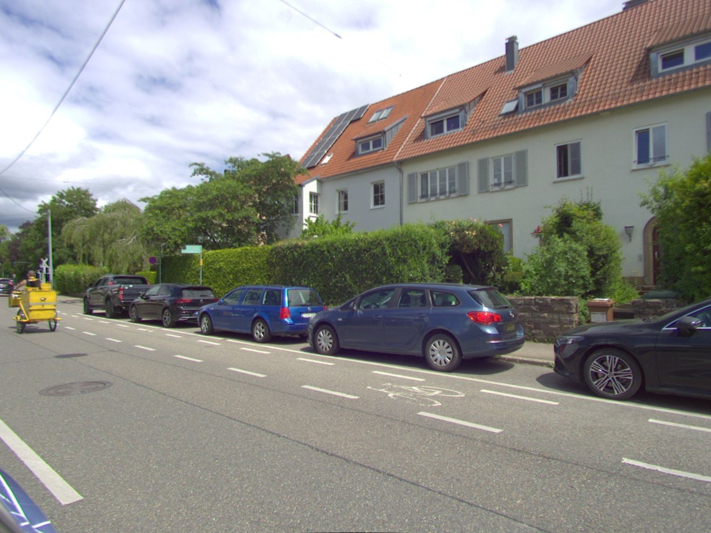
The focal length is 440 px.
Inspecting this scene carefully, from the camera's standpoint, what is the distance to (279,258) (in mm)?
16938

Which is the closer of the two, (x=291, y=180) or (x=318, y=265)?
(x=318, y=265)

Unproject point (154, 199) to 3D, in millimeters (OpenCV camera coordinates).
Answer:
(-10551, -3442, 23341)

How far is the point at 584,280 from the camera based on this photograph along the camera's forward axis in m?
10.6

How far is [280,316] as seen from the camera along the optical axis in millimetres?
10621

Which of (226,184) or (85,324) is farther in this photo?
(226,184)

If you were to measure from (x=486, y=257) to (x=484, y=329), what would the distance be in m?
8.32

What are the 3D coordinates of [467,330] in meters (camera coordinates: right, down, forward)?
(1.84, 1.01, 7.25)

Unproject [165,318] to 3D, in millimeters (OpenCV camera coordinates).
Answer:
(-6283, 1680, 14690)

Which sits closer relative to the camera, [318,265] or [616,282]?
[616,282]

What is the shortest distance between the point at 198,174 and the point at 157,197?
4.07 m

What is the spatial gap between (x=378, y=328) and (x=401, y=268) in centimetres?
505

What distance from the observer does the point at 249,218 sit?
888 inches

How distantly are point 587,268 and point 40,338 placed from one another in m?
14.2

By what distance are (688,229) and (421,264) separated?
6.55m

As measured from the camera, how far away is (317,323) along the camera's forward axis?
30.6 ft

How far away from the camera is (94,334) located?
13.1 metres

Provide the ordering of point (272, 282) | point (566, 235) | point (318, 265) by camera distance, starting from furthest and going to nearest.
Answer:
1. point (272, 282)
2. point (318, 265)
3. point (566, 235)

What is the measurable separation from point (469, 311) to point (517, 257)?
1303cm

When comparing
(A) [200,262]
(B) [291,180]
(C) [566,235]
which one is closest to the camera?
(C) [566,235]

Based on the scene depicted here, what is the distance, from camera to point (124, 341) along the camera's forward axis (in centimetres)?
1147

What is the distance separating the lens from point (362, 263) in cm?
1406

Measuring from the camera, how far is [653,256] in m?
16.1
